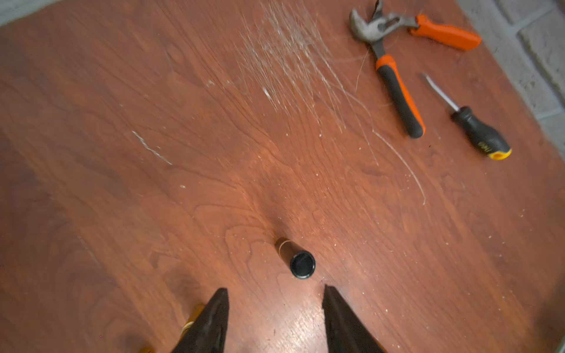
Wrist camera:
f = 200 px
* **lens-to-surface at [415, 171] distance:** 0.276 meters
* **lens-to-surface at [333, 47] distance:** 0.269 meters
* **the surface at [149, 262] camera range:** 0.205 meters
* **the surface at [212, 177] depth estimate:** 0.225 meters
